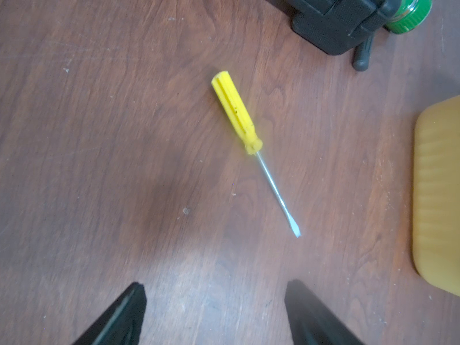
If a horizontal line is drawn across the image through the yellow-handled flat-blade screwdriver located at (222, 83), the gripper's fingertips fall below it.
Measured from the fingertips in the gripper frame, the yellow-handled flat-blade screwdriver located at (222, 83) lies 4 millimeters right, 80 millimeters up and 113 millimeters forward.
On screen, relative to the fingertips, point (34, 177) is higher.
